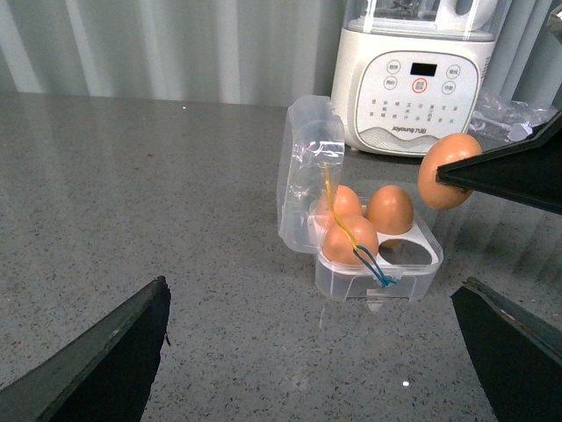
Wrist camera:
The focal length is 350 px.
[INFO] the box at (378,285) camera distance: 270 millimeters.
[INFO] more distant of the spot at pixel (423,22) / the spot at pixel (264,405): The spot at pixel (423,22).
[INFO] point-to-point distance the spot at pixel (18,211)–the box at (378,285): 372 millimeters.
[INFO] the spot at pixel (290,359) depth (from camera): 233 millimeters.
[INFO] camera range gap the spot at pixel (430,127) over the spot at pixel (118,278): 188 millimeters.
